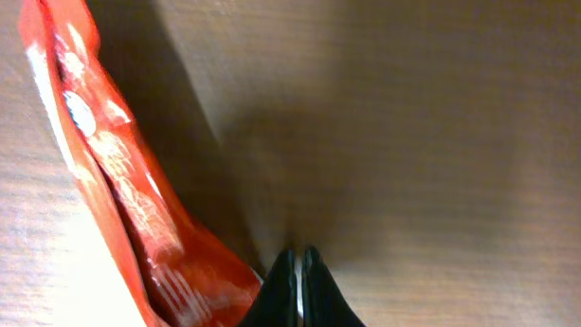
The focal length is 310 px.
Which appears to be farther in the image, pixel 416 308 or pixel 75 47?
pixel 416 308

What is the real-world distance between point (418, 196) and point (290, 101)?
0.050m

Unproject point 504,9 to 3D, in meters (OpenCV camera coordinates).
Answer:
(0.062, -0.044, 0.087)

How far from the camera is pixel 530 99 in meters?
0.093

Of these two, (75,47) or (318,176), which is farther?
(318,176)

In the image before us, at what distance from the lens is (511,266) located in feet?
0.338

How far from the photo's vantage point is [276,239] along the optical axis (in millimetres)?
96

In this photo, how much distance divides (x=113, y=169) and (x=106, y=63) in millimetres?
29

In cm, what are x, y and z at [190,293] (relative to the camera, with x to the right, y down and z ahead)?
(-2.8, 3.6, 8.6)

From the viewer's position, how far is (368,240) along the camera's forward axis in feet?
0.321

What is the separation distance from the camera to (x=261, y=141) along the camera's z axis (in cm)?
8.9

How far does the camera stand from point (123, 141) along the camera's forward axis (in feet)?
0.250

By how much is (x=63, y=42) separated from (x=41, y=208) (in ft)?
0.161

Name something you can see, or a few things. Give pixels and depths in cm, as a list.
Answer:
- brown wooden bench [447,135]: 9.3 cm
- long red shiny packet [117,182]: 7.8 cm
- shiny red foil sachet [117,201]: 7.9 cm

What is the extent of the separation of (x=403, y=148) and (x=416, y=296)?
51 millimetres

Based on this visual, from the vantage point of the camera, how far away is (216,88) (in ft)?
0.280

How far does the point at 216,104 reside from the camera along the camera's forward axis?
0.086 metres
